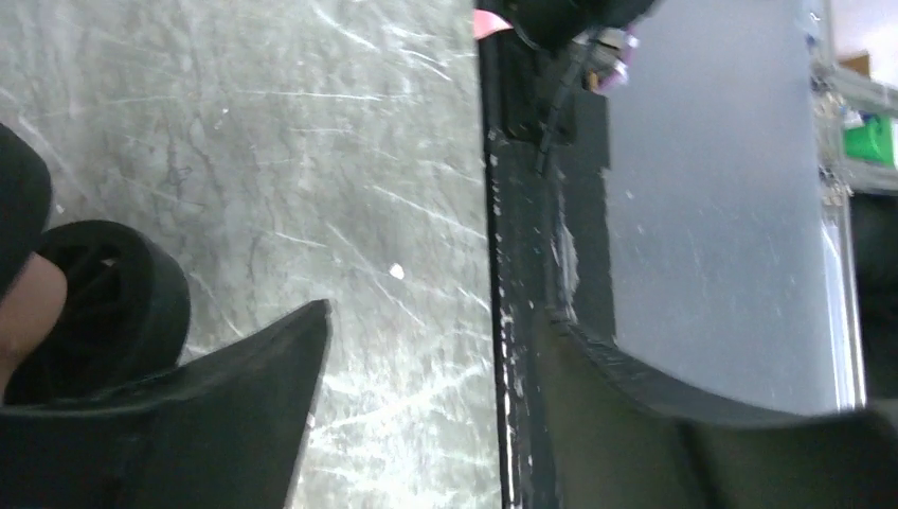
Q1. Please find the distance between the wheel at (117, 338) and the gripper's fingertips.
A1. 0.140 m.

